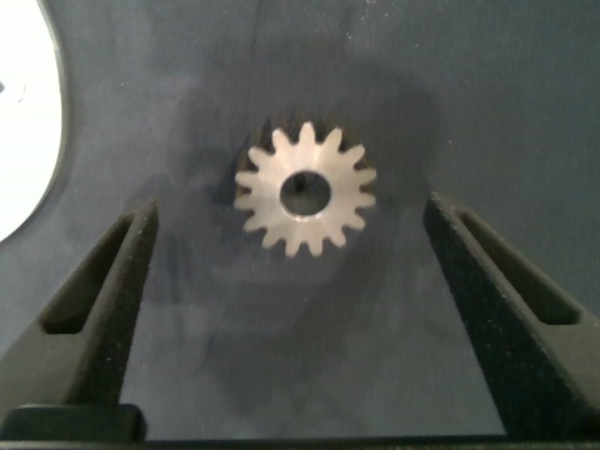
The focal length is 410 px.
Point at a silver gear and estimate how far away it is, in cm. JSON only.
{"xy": [304, 156], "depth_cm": 11.6}
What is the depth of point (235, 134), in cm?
13.6
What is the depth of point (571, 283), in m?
0.161
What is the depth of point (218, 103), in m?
0.131
